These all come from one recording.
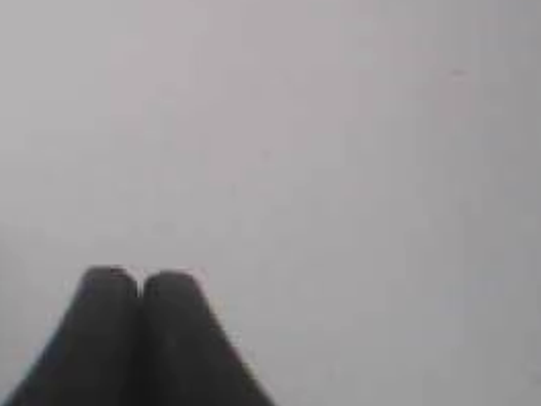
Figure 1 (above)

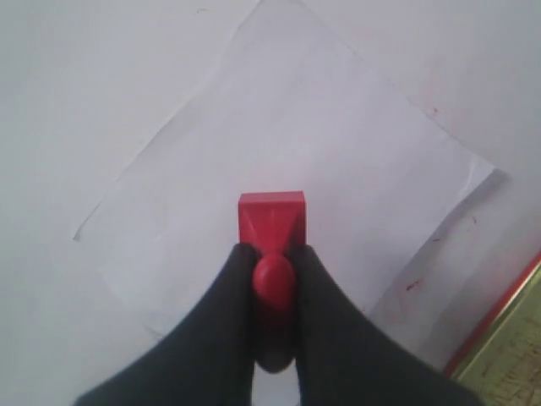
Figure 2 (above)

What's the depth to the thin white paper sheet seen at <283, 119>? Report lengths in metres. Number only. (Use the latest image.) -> 0.170
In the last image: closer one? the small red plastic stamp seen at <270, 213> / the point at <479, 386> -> small red plastic stamp seen at <270, 213>
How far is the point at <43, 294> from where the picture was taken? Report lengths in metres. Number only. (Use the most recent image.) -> 0.184
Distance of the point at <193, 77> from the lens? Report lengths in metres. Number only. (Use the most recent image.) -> 0.171
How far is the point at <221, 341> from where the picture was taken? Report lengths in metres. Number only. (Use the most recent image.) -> 0.074
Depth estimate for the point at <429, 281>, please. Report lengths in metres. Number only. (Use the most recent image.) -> 0.172
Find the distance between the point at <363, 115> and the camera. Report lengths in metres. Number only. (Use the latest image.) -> 0.167
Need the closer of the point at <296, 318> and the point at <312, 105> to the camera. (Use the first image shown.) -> point at <296, 318>
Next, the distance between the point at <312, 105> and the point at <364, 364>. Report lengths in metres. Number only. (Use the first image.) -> 0.121
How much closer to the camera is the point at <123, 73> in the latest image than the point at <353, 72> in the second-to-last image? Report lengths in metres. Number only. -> 0.245
